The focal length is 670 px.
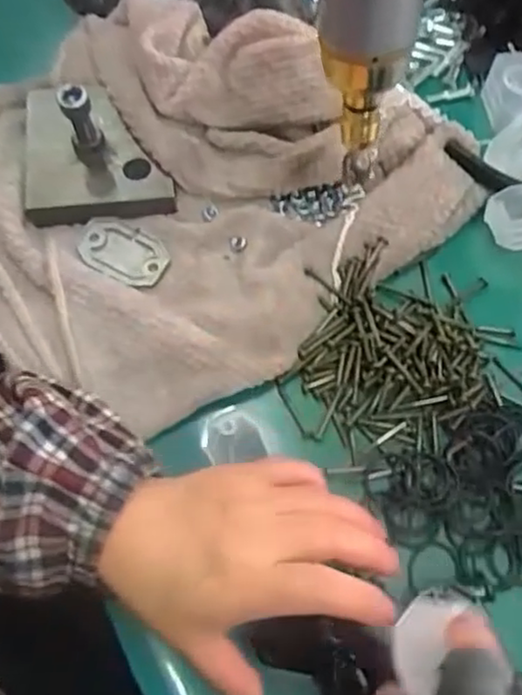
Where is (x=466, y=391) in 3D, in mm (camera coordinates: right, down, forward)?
(120, 26, 392)

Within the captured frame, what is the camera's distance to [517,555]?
374 mm

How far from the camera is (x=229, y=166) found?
44.3 cm

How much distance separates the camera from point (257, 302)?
0.403 metres

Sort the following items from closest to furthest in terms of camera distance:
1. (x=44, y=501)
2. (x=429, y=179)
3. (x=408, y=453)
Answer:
(x=44, y=501) → (x=408, y=453) → (x=429, y=179)

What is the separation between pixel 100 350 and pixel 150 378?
37 millimetres

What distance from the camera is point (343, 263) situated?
1.354ft

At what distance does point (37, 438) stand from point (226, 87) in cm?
25.7

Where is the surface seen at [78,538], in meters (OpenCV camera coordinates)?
(-0.084, 0.088, 0.311)

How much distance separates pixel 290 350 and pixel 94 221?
15.2 cm

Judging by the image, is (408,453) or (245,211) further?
(245,211)

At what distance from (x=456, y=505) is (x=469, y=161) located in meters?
0.223

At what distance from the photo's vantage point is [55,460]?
0.320 metres

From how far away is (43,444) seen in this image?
0.321 meters

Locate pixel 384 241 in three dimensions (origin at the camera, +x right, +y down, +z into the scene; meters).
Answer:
(0.077, -0.066, 0.417)

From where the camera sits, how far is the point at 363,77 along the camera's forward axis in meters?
0.283

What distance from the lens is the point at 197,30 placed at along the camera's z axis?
434 mm

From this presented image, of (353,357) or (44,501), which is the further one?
(353,357)

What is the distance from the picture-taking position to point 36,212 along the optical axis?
43.2 cm

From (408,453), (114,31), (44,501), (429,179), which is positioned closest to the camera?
(44,501)

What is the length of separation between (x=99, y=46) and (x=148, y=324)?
0.722 ft

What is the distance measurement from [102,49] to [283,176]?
16.8cm

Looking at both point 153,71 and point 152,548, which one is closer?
point 152,548
